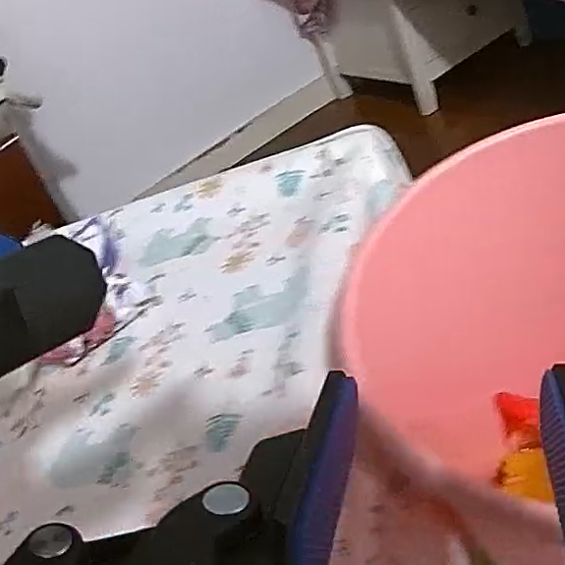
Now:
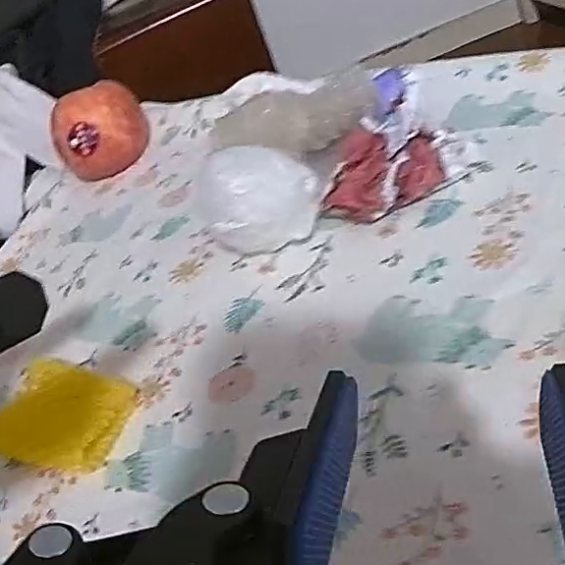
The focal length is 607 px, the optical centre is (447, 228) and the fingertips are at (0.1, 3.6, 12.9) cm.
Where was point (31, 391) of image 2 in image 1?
out of view
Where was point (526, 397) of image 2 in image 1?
[147, 506]
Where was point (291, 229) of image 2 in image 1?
[20, 379]
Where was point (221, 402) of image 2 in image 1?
out of view
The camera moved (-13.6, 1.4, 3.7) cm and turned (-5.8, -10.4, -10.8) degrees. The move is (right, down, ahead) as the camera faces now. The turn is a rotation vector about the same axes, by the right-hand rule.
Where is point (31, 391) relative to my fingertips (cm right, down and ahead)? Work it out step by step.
Same point in image 1: out of view, so can't triangulate
Estimated depth ≈ 24.5 cm
Right of the camera ≈ -21.0 cm
Down from the camera ≈ 8.2 cm
Offset = (right, down, depth) − fingertips = (-21.0, 8.2, 24.5) − (0.1, 3.6, 12.9) = (-21.1, 4.6, 11.6) cm
Between the fingers? no
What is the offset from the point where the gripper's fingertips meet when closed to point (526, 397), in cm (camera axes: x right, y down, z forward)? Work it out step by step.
Same point in image 1: (147, 506)
Lens distortion: too large to triangulate
Estimated depth ≈ 21.5 cm
Right of the camera ≈ 2.9 cm
Down from the camera ≈ 6.2 cm
Offset = (right, down, depth) − fingertips = (2.9, 6.2, 21.5) − (0.1, 3.6, 12.9) = (2.8, 2.6, 8.6) cm
Between the fingers? no
